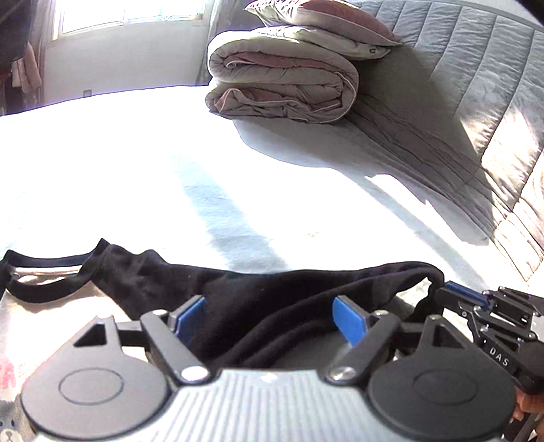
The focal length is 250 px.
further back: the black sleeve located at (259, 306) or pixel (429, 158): Pixel (429, 158).
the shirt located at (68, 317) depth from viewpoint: 18.6 centimetres.
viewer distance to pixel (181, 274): 23.7 centimetres.
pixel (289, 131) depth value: 64.3 centimetres.
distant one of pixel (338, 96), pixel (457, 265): Pixel (338, 96).
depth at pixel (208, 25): 146.5 centimetres.
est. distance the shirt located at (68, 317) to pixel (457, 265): 53.2 centimetres.
